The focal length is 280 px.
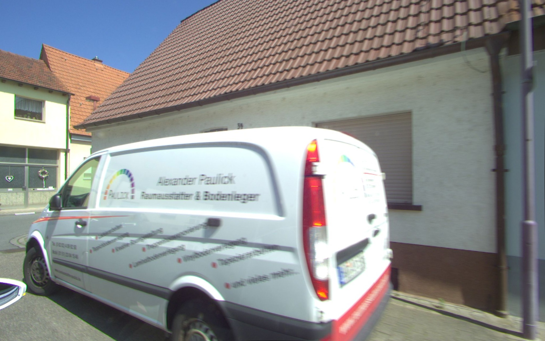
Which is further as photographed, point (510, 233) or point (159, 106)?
point (159, 106)

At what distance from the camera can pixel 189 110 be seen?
629 centimetres

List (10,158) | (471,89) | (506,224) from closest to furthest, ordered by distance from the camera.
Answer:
(506,224) < (471,89) < (10,158)

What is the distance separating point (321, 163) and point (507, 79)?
324 cm

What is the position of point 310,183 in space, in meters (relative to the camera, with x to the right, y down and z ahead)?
(0.21, 0.04, 1.59)

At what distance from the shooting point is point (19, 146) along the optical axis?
1510 centimetres

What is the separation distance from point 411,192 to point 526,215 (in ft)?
4.14

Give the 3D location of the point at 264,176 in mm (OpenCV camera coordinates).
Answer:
(-53, 2, 1673)

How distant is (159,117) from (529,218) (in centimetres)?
709

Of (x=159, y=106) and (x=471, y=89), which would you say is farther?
(x=159, y=106)

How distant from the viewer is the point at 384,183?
9.15 ft

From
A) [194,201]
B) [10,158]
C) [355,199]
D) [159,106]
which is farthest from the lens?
[10,158]

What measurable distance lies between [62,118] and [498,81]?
65.8ft

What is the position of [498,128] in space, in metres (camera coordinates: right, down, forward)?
(2.73, -0.55, 3.38)

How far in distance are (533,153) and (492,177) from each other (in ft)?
2.19

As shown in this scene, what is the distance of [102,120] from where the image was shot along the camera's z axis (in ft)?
27.5

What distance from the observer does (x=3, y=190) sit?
47.8ft

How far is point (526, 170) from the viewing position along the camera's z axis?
10.8 feet

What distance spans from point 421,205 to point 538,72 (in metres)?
1.87

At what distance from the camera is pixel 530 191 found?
9.30 feet

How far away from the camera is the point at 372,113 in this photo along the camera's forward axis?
13.9 ft

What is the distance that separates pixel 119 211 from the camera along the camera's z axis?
2.57 meters
